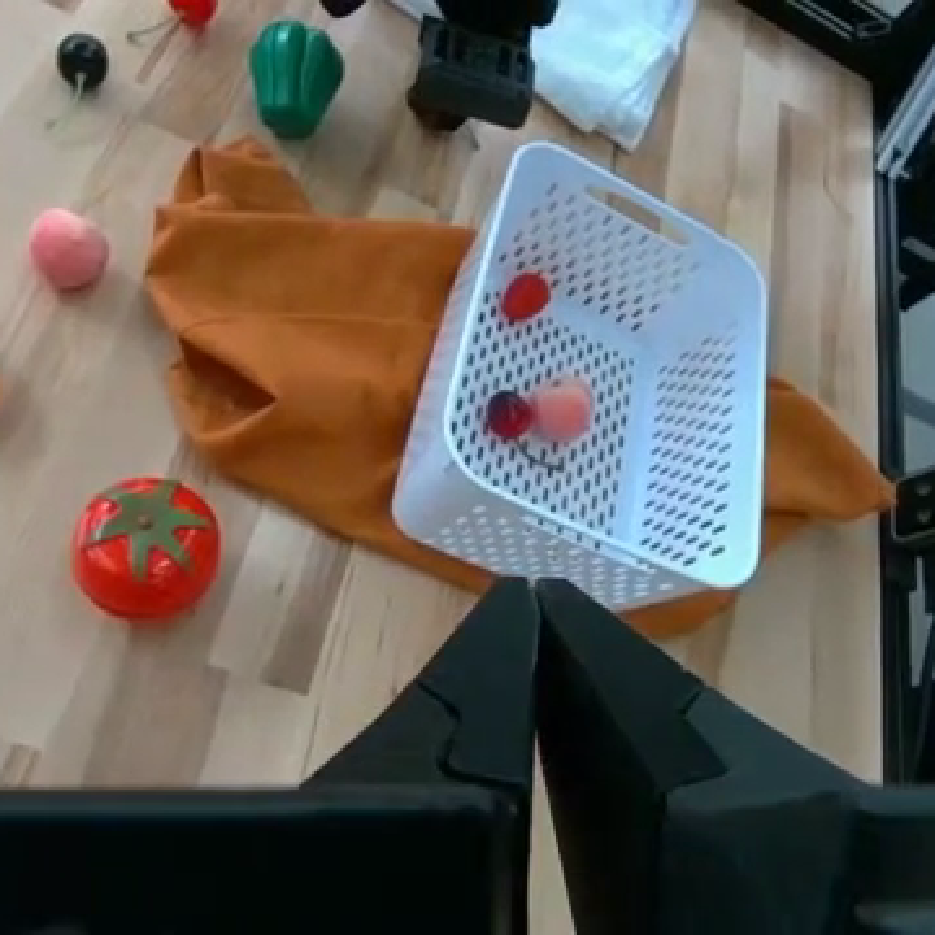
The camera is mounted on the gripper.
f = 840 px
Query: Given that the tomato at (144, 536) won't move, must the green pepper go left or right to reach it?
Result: left
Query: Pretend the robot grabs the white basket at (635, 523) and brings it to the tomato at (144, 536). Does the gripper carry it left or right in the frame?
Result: left
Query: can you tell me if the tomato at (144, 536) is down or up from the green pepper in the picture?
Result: down
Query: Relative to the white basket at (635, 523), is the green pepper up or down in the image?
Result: up
